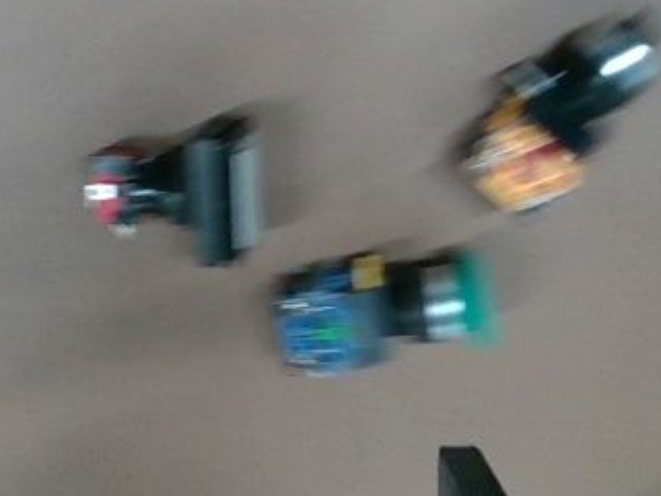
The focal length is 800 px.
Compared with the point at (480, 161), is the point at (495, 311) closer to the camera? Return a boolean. false
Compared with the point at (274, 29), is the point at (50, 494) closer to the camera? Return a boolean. false
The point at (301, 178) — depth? It's roughly 30.7 centimetres from the lens.
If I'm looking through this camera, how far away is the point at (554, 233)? 32.1 centimetres or so.
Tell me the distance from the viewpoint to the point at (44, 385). Close to 34.1 centimetres.
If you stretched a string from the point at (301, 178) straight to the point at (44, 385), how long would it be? Approximately 14.6 centimetres.
